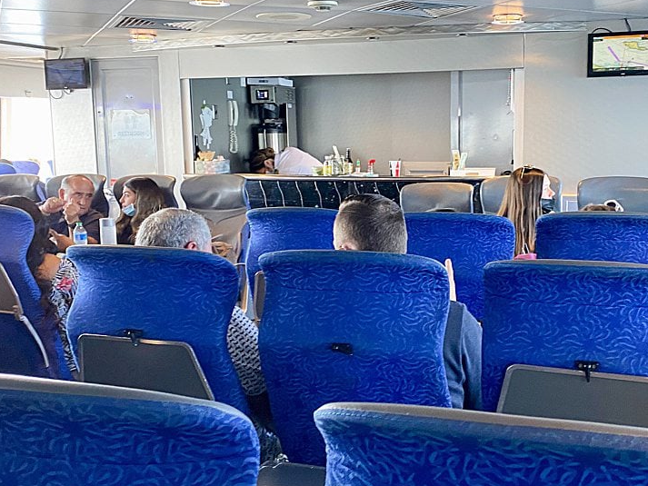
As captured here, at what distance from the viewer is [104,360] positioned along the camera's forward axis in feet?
7.71

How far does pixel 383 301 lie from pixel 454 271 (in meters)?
1.61

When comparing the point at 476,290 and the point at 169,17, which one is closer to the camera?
the point at 476,290

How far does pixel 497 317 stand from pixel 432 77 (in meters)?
8.17

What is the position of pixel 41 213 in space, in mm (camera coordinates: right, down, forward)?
(-1465, -150, 4077)

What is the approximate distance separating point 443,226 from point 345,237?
941 millimetres

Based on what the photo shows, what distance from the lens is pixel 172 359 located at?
7.35 ft

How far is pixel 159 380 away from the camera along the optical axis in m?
2.27

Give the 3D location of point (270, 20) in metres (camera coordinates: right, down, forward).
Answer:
(-0.50, -2.09, 7.20)

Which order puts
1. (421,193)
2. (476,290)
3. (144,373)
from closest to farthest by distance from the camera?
(144,373)
(476,290)
(421,193)

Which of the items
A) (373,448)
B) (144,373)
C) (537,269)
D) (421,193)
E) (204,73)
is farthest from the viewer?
(204,73)

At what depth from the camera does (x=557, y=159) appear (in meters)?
7.59

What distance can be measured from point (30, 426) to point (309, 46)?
8.18m

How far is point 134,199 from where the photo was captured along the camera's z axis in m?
5.19

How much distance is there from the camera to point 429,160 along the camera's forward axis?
995 centimetres

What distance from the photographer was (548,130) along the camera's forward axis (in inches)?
299

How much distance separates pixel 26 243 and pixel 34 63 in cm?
814

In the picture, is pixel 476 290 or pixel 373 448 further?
pixel 476 290

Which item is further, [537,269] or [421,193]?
[421,193]

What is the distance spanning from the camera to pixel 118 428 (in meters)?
0.94

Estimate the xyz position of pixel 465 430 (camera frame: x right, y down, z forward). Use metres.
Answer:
(0.15, 0.20, 0.78)

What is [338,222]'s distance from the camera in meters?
2.76

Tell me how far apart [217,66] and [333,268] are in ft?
24.8
